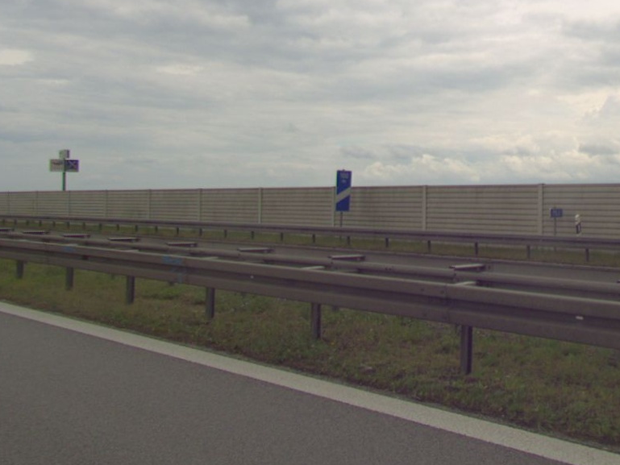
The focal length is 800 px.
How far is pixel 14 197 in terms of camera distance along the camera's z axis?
58.3 m

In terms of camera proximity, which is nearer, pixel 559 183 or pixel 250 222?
pixel 559 183

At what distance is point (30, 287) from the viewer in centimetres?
1336

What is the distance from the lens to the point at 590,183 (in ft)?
71.9

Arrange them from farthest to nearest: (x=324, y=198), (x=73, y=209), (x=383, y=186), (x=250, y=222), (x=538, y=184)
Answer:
1. (x=73, y=209)
2. (x=250, y=222)
3. (x=324, y=198)
4. (x=383, y=186)
5. (x=538, y=184)

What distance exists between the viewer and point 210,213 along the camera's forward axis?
127 feet

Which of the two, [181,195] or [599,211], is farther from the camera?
[181,195]

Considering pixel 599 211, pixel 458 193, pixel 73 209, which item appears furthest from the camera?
pixel 73 209

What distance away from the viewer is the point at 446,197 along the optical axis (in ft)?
87.2

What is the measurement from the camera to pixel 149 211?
4328 cm

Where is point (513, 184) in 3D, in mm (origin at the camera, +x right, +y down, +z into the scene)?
(6250, -1427, 24226)

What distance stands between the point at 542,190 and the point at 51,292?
49.8 ft

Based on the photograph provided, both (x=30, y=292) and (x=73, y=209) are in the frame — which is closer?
(x=30, y=292)

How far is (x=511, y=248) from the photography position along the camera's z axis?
24.0 m

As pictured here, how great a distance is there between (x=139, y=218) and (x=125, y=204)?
69.5 inches

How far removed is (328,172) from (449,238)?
725 cm

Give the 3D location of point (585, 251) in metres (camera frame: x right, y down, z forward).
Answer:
(7.79, 0.58, 21.93)

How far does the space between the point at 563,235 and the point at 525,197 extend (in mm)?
1836

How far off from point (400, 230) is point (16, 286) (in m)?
14.3

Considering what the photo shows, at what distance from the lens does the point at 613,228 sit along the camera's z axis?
2141cm

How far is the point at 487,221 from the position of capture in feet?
82.2

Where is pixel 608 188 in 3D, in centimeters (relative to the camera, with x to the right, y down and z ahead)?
(832, -118, 2148)

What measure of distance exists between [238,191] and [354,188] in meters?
8.05
